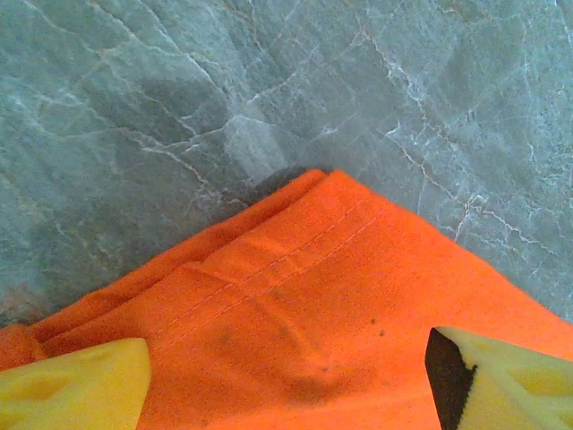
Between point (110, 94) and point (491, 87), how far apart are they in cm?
11.7

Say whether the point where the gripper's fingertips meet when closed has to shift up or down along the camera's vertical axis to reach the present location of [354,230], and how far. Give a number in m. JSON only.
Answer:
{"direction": "up", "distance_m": 0.030}

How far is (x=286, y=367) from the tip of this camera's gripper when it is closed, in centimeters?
1.6

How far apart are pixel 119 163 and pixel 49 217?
22 millimetres

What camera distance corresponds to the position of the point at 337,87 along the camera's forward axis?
0.101m

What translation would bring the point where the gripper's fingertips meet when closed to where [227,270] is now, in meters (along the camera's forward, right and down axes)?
(0.003, -0.016, -0.020)

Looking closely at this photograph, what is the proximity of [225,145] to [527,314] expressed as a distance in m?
0.126

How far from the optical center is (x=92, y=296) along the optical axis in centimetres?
9.2

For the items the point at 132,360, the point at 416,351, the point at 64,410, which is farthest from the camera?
the point at 416,351

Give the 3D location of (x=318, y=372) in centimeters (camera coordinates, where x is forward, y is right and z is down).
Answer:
(10.8, 1.1, 4.8)

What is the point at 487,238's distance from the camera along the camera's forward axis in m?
0.132

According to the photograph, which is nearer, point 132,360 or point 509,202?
point 132,360

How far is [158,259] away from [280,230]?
0.035m

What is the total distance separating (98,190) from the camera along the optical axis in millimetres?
89

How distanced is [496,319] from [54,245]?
14.3 centimetres

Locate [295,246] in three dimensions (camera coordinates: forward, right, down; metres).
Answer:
(0.099, 0.004, 0.009)

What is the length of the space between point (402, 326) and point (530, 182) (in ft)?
0.251

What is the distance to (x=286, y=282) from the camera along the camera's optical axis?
101mm

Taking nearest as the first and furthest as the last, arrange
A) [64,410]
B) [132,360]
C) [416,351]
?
1. [64,410]
2. [132,360]
3. [416,351]

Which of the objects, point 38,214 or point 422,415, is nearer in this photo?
point 38,214

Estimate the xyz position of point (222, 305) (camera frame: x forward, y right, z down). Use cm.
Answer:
(9.8, -1.7, 2.5)

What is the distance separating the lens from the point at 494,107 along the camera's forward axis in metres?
0.119

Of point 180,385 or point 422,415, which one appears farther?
point 422,415

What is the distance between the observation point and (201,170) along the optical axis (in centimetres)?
9.5

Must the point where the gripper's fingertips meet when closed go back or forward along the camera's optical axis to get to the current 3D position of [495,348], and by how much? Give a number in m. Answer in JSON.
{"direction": "back", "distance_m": 0.017}

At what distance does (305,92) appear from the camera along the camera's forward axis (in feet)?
0.324

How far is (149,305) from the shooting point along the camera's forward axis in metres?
0.094
